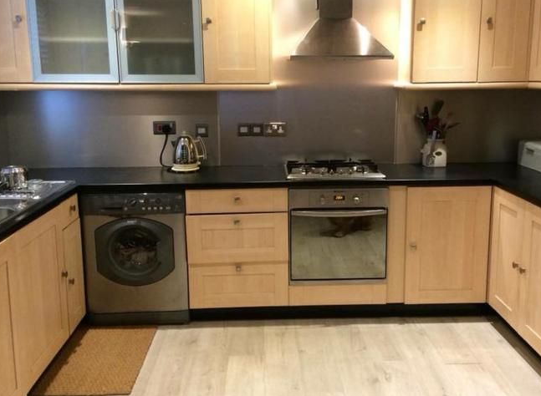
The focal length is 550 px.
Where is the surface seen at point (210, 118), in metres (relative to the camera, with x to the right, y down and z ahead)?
(-0.39, -0.53, 3.58)

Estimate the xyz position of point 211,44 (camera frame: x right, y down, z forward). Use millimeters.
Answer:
(-346, -908, 3215)

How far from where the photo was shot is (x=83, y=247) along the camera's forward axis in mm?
3178

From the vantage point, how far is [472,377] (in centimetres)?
267

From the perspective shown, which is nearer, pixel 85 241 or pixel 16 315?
pixel 16 315

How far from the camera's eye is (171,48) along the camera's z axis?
10.6 feet

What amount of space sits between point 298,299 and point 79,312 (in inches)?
49.3

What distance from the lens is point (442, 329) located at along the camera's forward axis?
10.4 ft

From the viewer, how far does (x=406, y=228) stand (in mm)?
3189

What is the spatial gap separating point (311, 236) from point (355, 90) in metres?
1.06

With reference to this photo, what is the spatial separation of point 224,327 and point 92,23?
1944mm

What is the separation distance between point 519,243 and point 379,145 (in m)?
1.16

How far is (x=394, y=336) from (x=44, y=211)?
197cm

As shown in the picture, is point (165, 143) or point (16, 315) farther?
point (165, 143)

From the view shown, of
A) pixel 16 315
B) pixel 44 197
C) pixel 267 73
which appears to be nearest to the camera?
pixel 16 315

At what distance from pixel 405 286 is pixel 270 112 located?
1.40 meters

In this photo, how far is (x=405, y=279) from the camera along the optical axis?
3253 millimetres

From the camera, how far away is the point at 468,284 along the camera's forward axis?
324 cm

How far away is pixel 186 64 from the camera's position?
3.26 m

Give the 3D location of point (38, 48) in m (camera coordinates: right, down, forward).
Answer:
(-1.35, -0.88, 3.20)

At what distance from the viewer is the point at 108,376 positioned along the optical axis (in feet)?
9.01

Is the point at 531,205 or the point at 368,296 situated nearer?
the point at 531,205

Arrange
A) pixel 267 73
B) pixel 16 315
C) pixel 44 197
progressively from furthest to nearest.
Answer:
pixel 267 73, pixel 44 197, pixel 16 315
